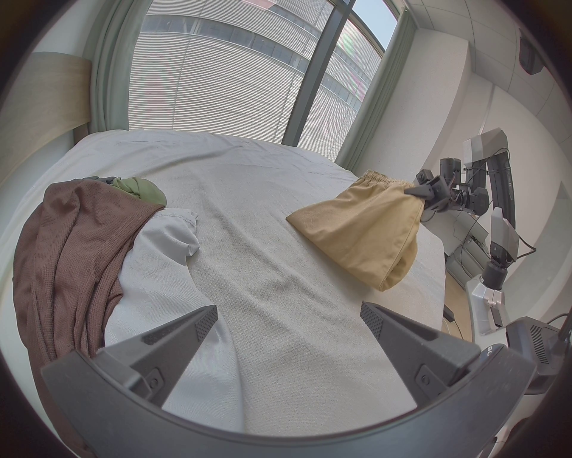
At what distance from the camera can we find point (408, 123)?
1319 millimetres

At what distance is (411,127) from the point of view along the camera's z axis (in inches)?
51.72

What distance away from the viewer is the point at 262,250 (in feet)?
0.867

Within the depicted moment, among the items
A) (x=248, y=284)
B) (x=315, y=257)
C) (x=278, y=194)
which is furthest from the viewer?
(x=278, y=194)

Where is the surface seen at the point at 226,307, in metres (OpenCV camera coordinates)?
(-0.074, 0.097, 0.173)

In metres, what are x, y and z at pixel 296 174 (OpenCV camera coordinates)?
(0.046, -0.244, 0.657)

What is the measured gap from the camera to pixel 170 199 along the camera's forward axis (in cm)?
27.8

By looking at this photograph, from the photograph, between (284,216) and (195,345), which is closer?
(195,345)

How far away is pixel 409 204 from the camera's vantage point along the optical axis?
23.0 centimetres

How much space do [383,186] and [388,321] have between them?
11.61 inches

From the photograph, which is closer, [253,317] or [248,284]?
[253,317]

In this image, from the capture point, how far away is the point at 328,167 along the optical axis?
105.8 centimetres

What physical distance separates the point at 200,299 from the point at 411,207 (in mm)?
344

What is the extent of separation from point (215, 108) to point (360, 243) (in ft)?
4.241

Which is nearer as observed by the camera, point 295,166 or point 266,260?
point 266,260

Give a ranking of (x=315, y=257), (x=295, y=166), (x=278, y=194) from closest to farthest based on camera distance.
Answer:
(x=315, y=257), (x=278, y=194), (x=295, y=166)

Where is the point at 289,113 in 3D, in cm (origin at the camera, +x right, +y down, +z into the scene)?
(3.1, -109.3, 124.1)

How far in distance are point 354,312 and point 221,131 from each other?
136.3cm

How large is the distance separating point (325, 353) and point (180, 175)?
0.490 metres

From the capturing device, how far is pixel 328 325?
193 mm

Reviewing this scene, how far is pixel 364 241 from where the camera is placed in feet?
0.839

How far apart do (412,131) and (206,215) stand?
2264 mm

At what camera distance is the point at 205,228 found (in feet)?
0.847
